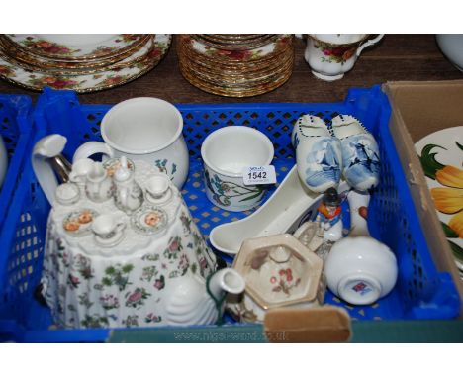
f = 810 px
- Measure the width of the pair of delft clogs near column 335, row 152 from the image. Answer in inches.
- 4 inches
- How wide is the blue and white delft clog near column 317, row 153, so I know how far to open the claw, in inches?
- 2 inches
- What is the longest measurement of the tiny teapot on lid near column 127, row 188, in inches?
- 2 inches
